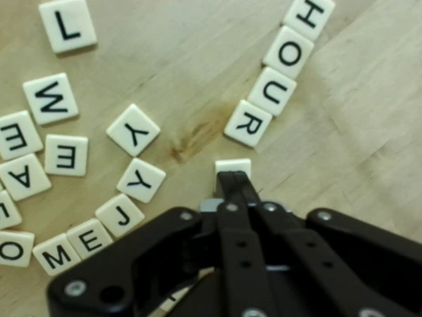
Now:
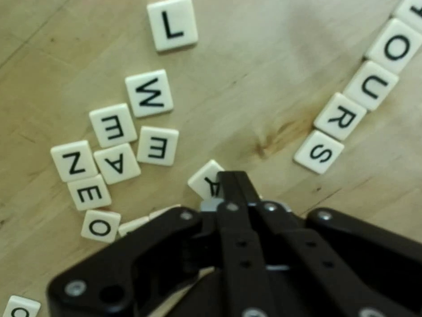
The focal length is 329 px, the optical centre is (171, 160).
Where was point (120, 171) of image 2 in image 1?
[27, 184]
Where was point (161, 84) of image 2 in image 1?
[62, 88]
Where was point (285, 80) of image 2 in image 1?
[192, 81]
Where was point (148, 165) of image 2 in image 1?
[59, 177]
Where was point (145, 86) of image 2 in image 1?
[45, 91]
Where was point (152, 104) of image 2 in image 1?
[55, 109]
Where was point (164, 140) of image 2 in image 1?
[72, 148]
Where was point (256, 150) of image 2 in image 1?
[173, 155]
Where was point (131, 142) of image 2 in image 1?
[36, 152]
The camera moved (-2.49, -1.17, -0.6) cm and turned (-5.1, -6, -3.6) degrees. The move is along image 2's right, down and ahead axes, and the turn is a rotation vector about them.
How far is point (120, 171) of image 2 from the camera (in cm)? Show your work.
Match in image 1: (27, 184)
Lens distortion: small
With the camera's turn undone = (27, 184) rotated by (5.1, 6, 3.6) degrees = (66, 147)
Shift in x = 66 − 120 = -54 px
Pixels from centre = 66 − 171 = -105 px
Depth = (focal length × move right − pixels from centre × move ahead) / shift = (329 × (-2.49) − (-105) × (-0.6)) / (-54) = (-819.21 − 63) / (-54) = -882.21 / (-54) = 16.3 cm
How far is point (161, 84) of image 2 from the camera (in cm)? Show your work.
Match in image 1: (62, 88)
Lens distortion: small
With the camera's turn undone = (62, 88) rotated by (5.1, 6, 3.6) degrees = (103, 53)
Shift in x = 103 − 161 = -58 px
Pixels from centre = 103 − 171 = -68 px
Depth = (focal length × move right − pixels from centre × move ahead) / shift = (329 × (-2.49) − (-68) × (-0.6)) / (-58) = (-819.21 − 40.8) / (-58) = -860.01 / (-58) = 14.8 cm
